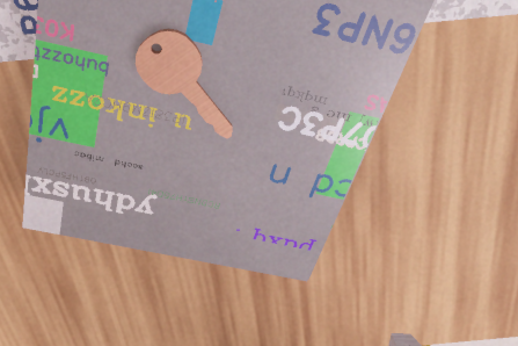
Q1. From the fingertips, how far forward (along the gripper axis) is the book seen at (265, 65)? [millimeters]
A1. Something like 102 mm.

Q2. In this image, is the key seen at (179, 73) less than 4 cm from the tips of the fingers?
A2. Nope.

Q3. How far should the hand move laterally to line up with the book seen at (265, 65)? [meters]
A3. Just about 0.028 m to the right.

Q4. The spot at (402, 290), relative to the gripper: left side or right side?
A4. Easy: right.

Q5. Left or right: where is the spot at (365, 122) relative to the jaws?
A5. Should be right.

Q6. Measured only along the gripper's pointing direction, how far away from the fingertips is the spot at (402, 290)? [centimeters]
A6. Something like 12.2 cm.

